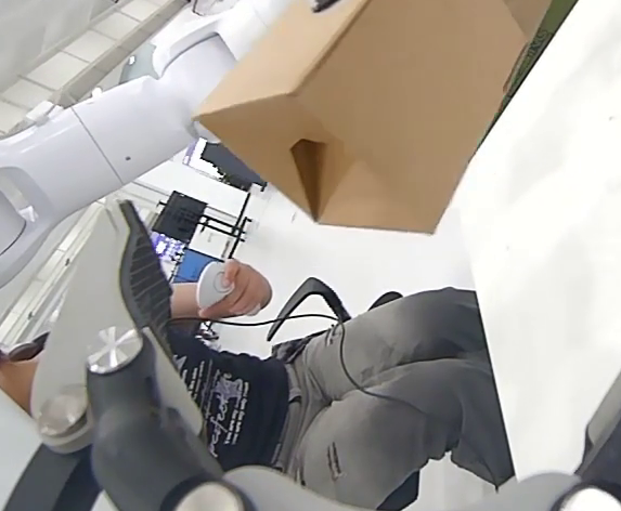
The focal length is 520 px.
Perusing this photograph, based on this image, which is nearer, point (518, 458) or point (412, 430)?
point (518, 458)

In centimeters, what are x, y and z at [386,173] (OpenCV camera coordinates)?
(2.6, -3.0, 18.6)

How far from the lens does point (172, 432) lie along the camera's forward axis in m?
0.081

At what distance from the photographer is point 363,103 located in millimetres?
177

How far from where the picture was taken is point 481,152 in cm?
67.0

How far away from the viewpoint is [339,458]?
936 mm

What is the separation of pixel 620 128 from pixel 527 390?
0.810 ft

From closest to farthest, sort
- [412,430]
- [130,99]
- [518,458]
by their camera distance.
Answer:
[518,458] < [130,99] < [412,430]

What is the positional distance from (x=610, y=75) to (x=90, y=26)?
21.455 ft

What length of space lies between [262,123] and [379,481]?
0.828 m

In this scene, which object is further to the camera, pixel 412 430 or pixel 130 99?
pixel 412 430

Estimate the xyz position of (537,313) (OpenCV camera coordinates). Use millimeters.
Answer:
(203, 55, 461)

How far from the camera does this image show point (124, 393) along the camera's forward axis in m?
0.086

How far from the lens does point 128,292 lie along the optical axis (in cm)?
10.4

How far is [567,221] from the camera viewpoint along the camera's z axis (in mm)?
445

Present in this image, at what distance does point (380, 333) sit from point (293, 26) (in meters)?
0.849

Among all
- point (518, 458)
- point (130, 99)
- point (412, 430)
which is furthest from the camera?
point (412, 430)

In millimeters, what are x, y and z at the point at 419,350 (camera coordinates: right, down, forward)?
(190, 167, 953)

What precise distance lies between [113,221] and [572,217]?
425mm

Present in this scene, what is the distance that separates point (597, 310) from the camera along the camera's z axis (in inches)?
15.05

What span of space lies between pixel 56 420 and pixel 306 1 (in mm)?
191

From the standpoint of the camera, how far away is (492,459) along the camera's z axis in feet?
2.747
